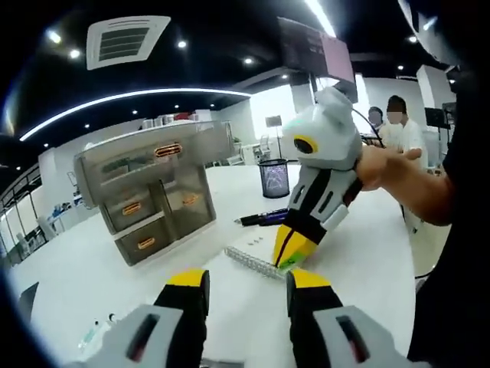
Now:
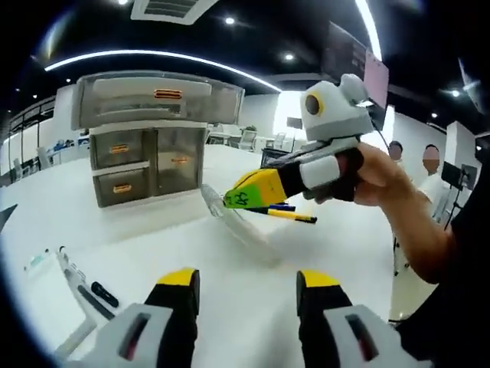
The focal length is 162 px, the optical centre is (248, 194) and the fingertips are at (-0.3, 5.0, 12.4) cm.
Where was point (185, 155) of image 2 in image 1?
[193, 194]
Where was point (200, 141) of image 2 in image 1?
[202, 177]
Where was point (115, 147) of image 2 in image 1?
[128, 208]
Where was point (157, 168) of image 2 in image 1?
[172, 215]
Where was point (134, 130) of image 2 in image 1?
[140, 188]
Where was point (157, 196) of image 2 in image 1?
[179, 239]
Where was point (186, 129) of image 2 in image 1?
[186, 170]
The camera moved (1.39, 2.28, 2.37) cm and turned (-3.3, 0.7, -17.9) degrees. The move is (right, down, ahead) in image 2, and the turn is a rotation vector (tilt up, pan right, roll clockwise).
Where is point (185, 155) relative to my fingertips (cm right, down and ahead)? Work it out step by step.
In image 1: (193, 194)
Lens distortion: too large to triangulate
Depth ~ 28.9 cm
Right of the camera ~ -12.1 cm
Down from the camera ~ -7.6 cm
Offset = (right, down, depth) - fingertips = (-12.1, -7.6, 28.9) - (-0.3, 5.0, 12.4) = (-11.8, -12.6, 16.5) cm
Between the fingers? no
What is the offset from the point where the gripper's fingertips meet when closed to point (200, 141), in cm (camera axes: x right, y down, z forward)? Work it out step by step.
In image 1: (202, 177)
Lens distortion: too large to triangulate
Depth ~ 30.1 cm
Right of the camera ~ -9.6 cm
Down from the camera ~ -10.7 cm
Offset = (right, down, depth) - fingertips = (-9.6, -10.7, 30.1) - (-0.3, 5.0, 12.4) = (-9.3, -15.7, 17.7) cm
Between the fingers? no
